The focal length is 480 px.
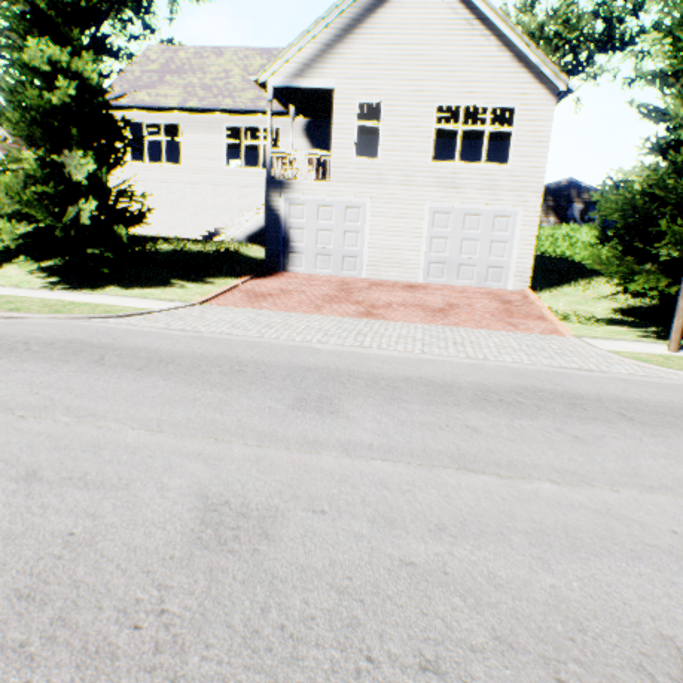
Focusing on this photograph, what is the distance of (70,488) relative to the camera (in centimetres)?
417

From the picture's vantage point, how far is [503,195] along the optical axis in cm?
1694

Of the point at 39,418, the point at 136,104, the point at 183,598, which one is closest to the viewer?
the point at 183,598

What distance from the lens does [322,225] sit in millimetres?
18389

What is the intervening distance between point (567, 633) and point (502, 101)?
17.3 m

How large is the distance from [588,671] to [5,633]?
328cm

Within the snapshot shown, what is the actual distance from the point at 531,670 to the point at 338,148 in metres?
17.5

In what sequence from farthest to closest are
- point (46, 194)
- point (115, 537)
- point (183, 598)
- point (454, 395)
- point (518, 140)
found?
1. point (518, 140)
2. point (46, 194)
3. point (454, 395)
4. point (115, 537)
5. point (183, 598)

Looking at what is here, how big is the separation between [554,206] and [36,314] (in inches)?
1687

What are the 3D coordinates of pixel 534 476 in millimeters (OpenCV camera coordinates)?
(1964, 1368, 4735)

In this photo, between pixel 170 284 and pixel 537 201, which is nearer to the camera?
pixel 170 284

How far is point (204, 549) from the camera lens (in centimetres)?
347

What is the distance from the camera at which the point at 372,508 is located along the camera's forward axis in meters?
4.08

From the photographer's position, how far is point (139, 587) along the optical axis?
3.11m

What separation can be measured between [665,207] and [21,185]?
17522 millimetres

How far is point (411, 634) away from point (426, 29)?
18.5 meters

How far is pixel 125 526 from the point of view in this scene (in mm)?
3707

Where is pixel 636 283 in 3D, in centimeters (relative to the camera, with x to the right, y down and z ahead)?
(733, -144, 1155)

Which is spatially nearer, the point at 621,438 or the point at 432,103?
the point at 621,438

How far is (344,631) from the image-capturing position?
2818 mm

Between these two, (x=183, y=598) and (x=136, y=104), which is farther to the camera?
(x=136, y=104)

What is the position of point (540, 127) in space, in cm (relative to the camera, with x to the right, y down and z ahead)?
(693, -741, 1625)

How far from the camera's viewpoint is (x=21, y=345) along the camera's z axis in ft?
27.5
